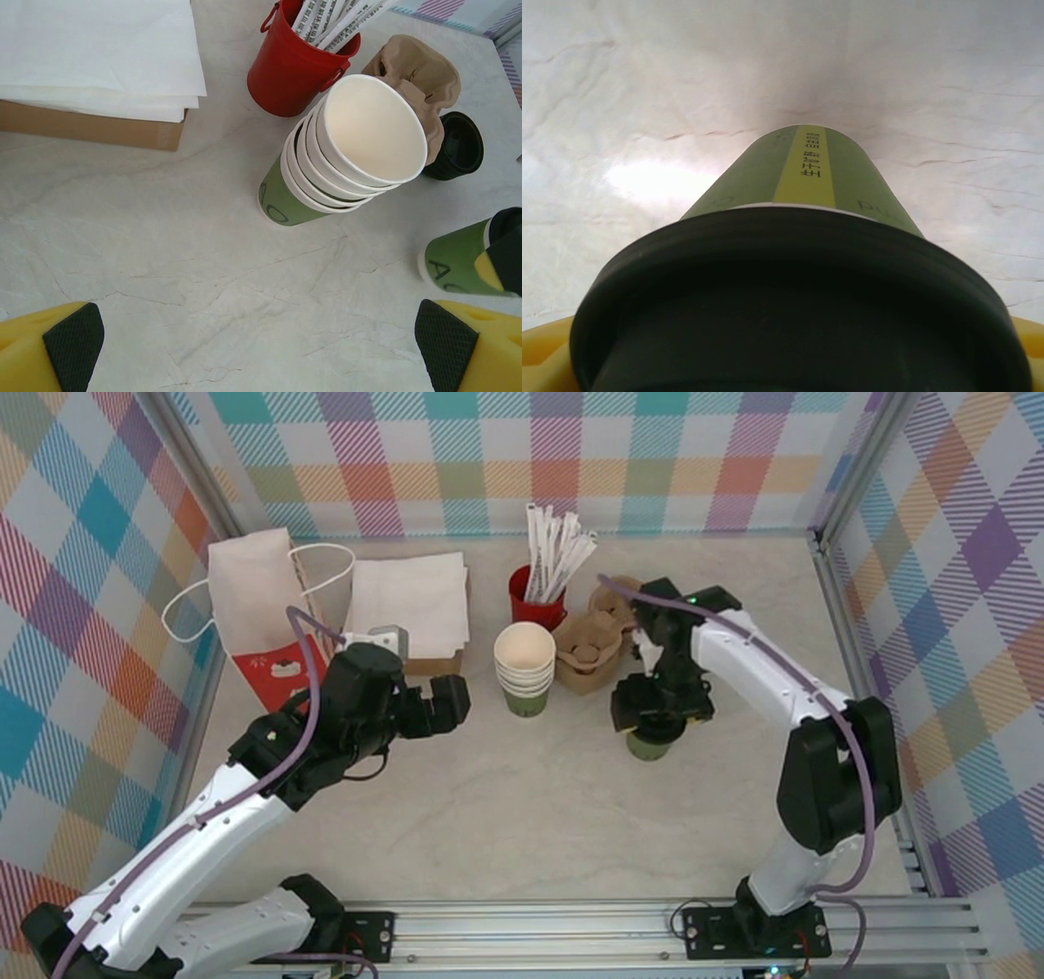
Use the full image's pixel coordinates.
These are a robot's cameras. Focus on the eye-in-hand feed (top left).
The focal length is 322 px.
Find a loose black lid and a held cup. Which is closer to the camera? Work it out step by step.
Loose black lid: at (457, 146), depth ≈ 46.2 cm
Held cup: at (457, 264), depth ≈ 33.7 cm
Compare the depths: 33.7 < 46.2
Closer: held cup
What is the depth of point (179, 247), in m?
0.322
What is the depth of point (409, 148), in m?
0.245
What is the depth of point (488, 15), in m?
0.677
